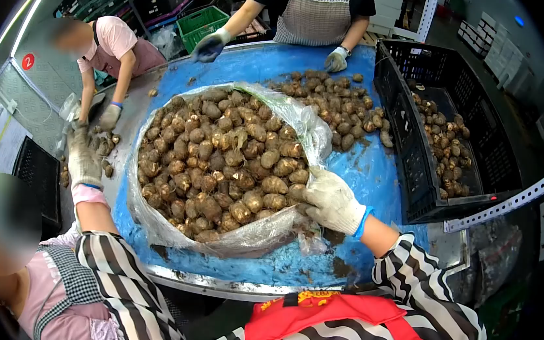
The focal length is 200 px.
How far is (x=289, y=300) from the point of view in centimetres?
35.9

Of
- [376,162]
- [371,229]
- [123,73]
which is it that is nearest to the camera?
[371,229]

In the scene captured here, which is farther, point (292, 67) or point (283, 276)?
point (292, 67)

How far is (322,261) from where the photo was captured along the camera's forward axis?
0.479 meters

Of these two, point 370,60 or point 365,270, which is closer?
point 365,270

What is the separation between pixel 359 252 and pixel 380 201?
0.547ft

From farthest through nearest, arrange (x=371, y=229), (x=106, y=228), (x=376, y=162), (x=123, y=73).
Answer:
(x=123, y=73)
(x=376, y=162)
(x=371, y=229)
(x=106, y=228)

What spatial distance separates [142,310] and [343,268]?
472 millimetres

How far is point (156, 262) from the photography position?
51.8cm

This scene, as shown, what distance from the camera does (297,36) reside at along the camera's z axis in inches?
30.36

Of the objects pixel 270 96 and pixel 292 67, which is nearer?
pixel 270 96

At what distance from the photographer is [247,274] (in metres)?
0.482

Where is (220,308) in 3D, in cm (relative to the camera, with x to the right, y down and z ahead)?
(-33.6, 90.2, 103.9)

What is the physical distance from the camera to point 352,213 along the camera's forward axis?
1.074 feet

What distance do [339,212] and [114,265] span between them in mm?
371

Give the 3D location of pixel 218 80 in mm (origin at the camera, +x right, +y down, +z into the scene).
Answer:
(-249, -421, 844)

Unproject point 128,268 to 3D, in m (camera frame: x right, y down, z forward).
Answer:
(-0.210, 0.144, 0.210)

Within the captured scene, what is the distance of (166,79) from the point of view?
2.997ft

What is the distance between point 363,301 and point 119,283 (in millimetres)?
367

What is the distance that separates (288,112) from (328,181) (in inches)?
8.21

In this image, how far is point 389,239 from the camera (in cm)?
29.8

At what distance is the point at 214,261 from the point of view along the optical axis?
505mm

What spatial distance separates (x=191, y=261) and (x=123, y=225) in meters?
0.344
